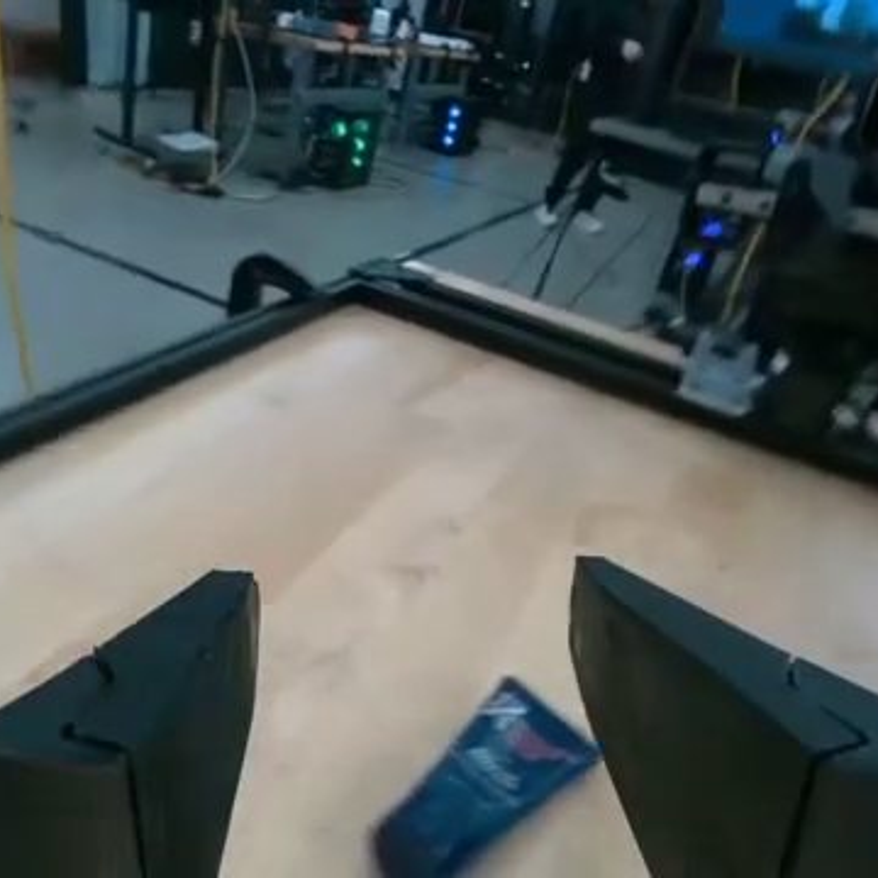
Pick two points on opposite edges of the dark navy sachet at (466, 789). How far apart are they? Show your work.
Real size ~ 2.9 cm
Endpoints: (437, 765), (511, 828)
Apparent size = sqrt((511 - 437)**2 + (828 - 765)**2) = 97 px
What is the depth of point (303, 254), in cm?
358.7
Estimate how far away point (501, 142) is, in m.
5.457
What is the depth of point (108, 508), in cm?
37.8
